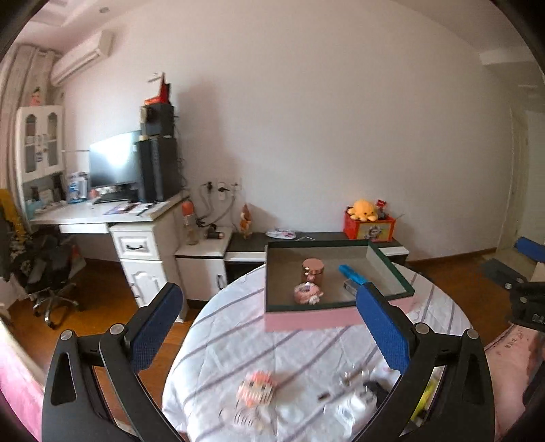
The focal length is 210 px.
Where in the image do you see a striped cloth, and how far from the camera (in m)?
[238, 340], 0.298 m

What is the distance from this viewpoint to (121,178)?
3.860ft

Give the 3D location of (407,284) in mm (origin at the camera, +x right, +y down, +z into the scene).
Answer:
(269, 116, 324)

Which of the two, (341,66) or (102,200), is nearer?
(341,66)

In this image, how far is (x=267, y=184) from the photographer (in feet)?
4.479

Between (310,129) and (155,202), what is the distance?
1049 millimetres

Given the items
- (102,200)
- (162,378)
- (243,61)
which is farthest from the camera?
(102,200)

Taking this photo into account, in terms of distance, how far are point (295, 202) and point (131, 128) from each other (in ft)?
4.415

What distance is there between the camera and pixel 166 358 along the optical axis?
877 millimetres

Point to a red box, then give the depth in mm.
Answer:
[370,230], 1252 mm

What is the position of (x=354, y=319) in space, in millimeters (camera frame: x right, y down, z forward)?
(150, 164, 312)

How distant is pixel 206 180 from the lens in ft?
4.442

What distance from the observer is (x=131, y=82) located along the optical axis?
1081 millimetres

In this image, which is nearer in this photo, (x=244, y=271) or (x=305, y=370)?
(x=305, y=370)

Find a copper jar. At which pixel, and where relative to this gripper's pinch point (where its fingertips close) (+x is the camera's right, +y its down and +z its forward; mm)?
[312,269], offset (91, 55, 272)

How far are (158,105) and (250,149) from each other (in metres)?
0.645

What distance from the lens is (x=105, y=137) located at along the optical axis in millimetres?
1217

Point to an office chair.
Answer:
(44, 279)

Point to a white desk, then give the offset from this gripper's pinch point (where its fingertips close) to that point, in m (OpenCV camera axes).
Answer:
(136, 238), offset (-0.655, 0.040, 0.779)

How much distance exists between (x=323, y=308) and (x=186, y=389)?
0.794 ft

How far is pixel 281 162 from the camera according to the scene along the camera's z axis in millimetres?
1317

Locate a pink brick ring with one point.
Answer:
[307, 293]

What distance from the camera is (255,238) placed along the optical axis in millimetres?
1385
